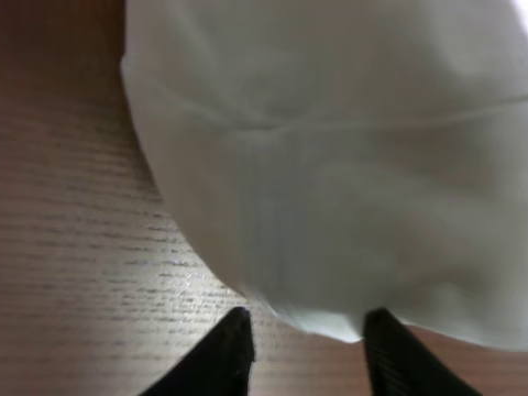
**Along the approach direction, how far is the white garment @ (347, 121) past the fingertips? A rough figure will do.**
Around 2 inches to go.

**Left or right: which way must the jaws travel to line up with the white garment @ (347, 121)?**
I'm going with right.

